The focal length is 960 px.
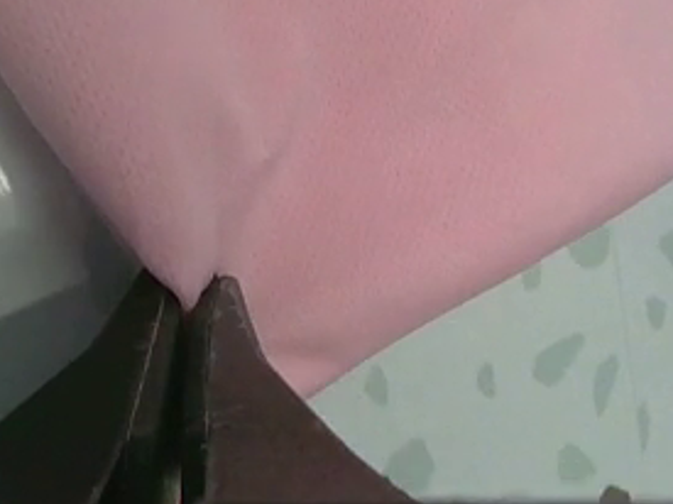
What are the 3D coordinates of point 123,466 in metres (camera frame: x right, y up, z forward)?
(-0.018, -0.017, 0.079)

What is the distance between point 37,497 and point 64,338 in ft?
0.255

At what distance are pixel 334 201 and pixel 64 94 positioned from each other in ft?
0.175

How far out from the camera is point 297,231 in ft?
0.515

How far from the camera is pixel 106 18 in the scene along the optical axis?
12.5 centimetres

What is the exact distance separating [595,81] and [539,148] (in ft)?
0.068

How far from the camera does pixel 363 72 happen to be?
16.1 centimetres

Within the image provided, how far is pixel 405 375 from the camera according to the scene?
19.3 centimetres

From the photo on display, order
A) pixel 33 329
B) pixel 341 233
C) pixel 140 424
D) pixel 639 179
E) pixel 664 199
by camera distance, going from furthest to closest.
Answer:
1. pixel 664 199
2. pixel 639 179
3. pixel 341 233
4. pixel 33 329
5. pixel 140 424

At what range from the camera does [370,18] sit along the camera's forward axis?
0.160 meters

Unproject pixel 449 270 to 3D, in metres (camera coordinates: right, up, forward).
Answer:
(0.020, -0.003, 0.176)

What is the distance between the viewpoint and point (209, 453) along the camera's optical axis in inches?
3.22

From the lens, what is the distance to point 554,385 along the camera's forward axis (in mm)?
224

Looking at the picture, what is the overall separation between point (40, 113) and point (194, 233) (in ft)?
0.096

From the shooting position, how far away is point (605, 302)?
0.231m

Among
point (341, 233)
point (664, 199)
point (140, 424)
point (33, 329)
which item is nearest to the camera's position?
point (140, 424)

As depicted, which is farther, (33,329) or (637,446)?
(637,446)

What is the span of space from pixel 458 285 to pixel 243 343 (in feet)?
0.246

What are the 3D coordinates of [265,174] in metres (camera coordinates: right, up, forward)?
(-0.011, 0.012, 0.152)

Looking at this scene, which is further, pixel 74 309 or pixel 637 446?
pixel 637 446

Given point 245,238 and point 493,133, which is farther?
point 493,133

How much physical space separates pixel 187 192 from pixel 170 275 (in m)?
0.013

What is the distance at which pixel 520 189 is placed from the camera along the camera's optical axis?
18.3 centimetres
